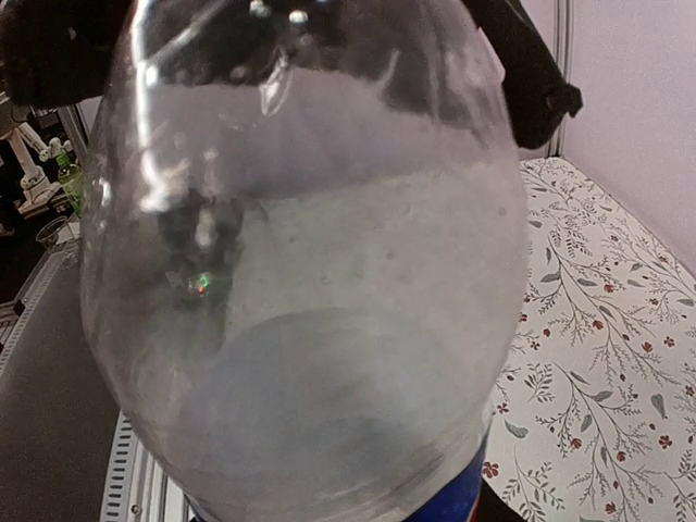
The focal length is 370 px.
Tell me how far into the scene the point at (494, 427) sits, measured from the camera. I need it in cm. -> 32.3 cm
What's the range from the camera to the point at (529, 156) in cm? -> 77.3 cm
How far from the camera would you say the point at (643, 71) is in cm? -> 43.5 cm
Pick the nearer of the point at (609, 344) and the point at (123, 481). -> the point at (123, 481)
